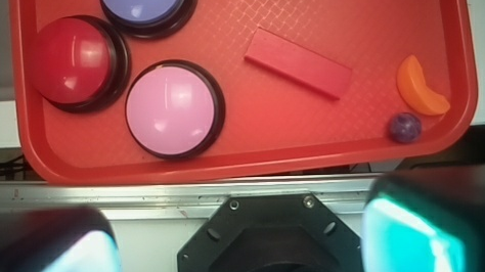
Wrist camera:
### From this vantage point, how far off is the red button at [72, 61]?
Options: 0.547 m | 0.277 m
0.277 m

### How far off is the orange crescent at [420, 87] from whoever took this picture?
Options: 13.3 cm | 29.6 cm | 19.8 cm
29.6 cm

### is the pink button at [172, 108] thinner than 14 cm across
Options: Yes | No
Yes

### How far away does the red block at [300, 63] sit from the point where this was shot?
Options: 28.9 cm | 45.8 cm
28.9 cm

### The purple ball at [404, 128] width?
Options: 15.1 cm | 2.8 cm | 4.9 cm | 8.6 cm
2.8 cm

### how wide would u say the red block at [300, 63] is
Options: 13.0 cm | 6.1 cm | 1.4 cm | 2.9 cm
2.9 cm

